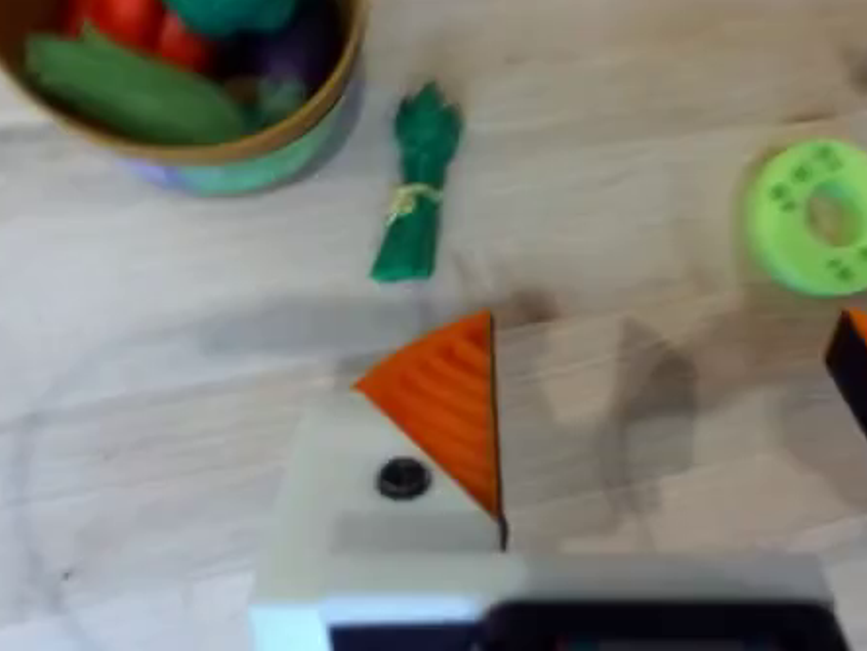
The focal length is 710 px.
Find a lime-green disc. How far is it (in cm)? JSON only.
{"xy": [825, 262], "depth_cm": 38.5}
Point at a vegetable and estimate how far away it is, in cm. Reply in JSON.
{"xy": [143, 96], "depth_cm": 27.9}
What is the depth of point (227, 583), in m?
0.331
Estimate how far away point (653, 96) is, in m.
0.402
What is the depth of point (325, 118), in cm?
29.5
